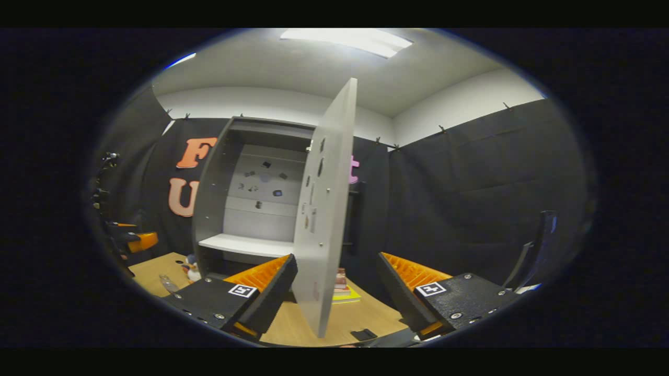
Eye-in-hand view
How far is the point at (368, 83) from me, looking through this camera?
66.5 inches
How far is the point at (260, 283) from me, looking through this camera?
3.5 inches
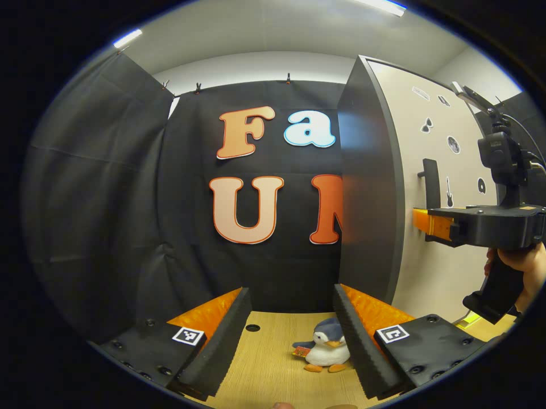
How far is the point at (332, 280) from me, looking through this camera?
26.4 inches
How far is the point at (402, 163) from me, looking through this camera?
9.3 inches
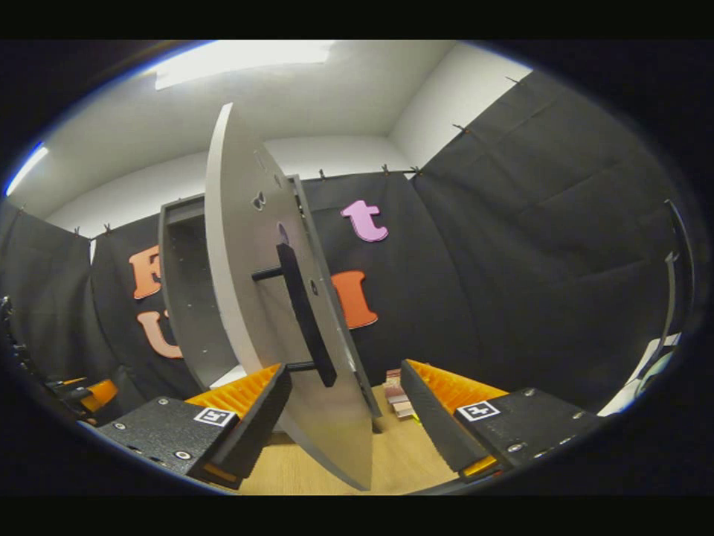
How far is the point at (326, 181) from me, looking through this camera?
48.2 inches
How far is the point at (297, 94) from me, looking through this camera?
56.3 inches
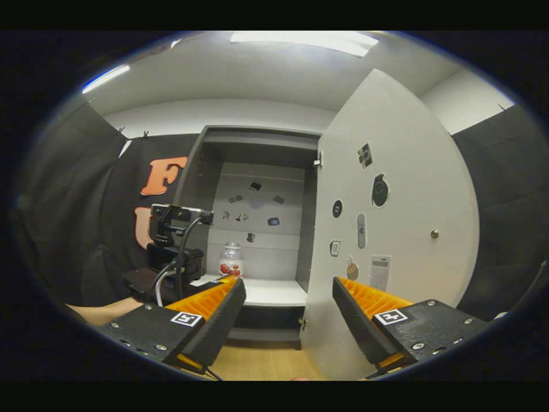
How far is the point at (278, 211) from me, looking through this camera?
31.1 inches
How far is the point at (422, 263) from me, looking through this camera?
4.5 inches
